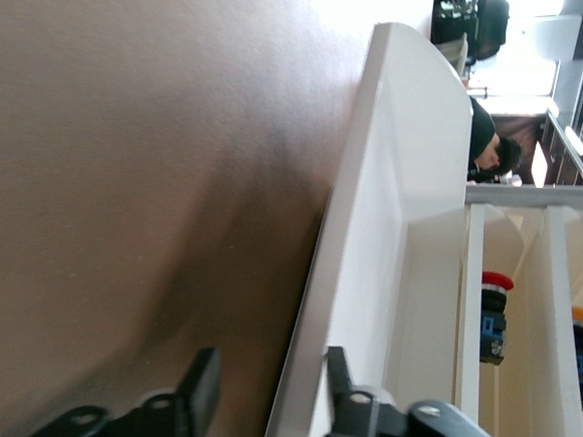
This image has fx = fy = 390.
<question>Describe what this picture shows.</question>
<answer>A tilted view shows a brown surface beside pale open bins, some holding parts with coloured caps, with black gripper fingers at the bottom edge and a dark-haired person in the background.</answer>
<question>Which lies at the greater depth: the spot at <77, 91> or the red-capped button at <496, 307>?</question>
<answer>The red-capped button at <496, 307>.</answer>
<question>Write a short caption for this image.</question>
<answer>A gripper's sideways view of pale parts bins next to a brown surface.</answer>
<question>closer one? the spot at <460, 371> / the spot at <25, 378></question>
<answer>The spot at <25, 378>.</answer>
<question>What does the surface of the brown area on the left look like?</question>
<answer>It is mostly plain and slightly glossy, with a soft dark shadow across it.</answer>
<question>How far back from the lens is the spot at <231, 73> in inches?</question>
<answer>8.9 in.</answer>
